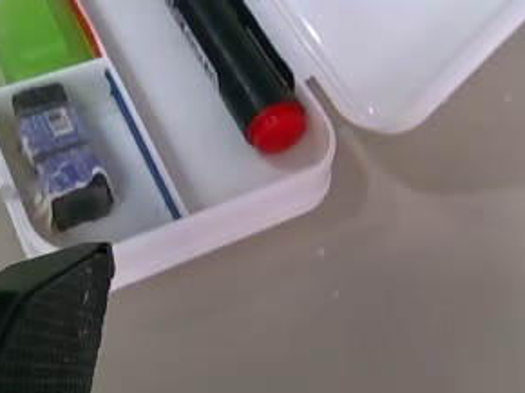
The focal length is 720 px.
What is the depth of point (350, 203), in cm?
21.2
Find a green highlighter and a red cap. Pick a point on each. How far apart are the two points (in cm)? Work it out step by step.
Green highlighter: pixel (33, 31), depth ~ 21.3 cm
Red cap: pixel (279, 125), depth ~ 20.3 cm
Offset in the image plane ~ 8.0 cm
Depth offset = 21.3 - 20.3 = 1.0 cm
Total distance = sqrt(offset in the image plane**2 + depth offset**2) = sqrt(8.0**2 + 1.0**2) = 8.1 cm
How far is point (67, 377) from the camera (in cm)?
8.4
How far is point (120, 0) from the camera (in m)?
0.242
